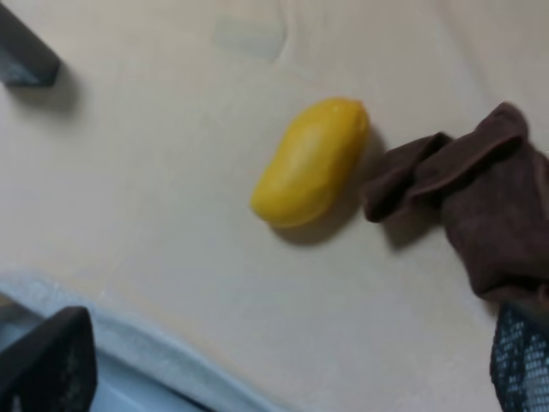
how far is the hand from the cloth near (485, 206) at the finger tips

Something like 27.9 cm.

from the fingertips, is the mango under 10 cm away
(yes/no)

No.

